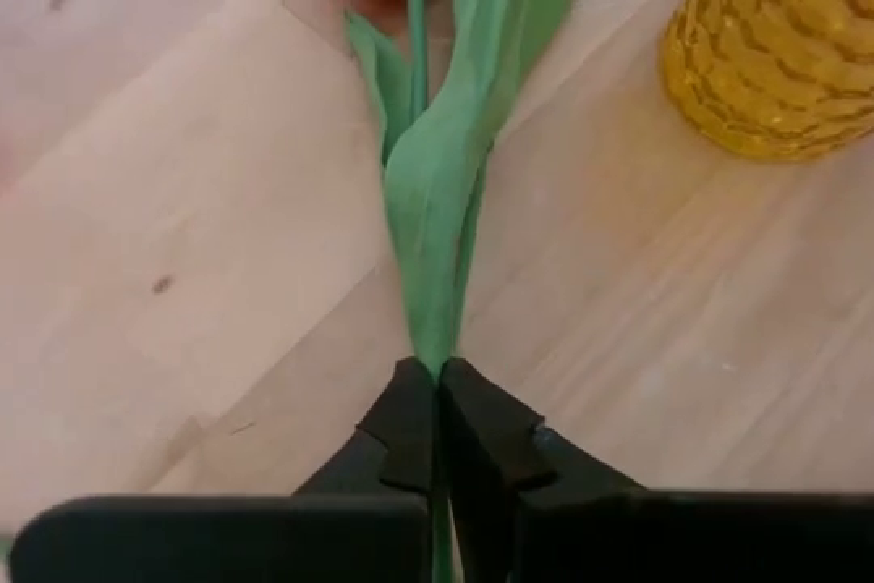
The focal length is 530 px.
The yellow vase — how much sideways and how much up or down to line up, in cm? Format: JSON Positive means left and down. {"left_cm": -7.7, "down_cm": -6.4}
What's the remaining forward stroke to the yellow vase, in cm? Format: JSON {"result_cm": 2.9}
